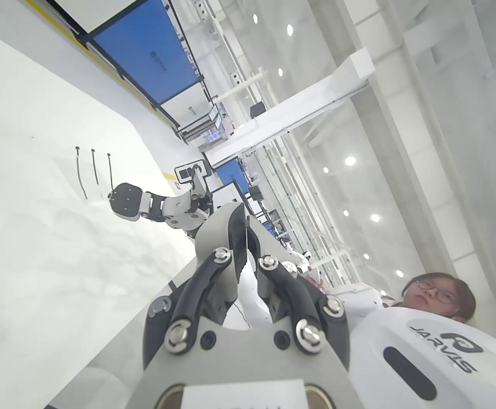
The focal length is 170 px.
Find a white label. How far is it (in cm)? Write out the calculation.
Position in the image: (271, 394)
Endpoints: (183, 394), (305, 394)
Span in pixels = 305 - 183 = 122 px
True span: about 3.3 cm
Distance from the camera = focal length * true span / span in pixels = 170 * 3.3 / 122 = 4.6 cm
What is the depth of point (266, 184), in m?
4.71
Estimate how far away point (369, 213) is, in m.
3.70
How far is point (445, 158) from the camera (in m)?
2.51
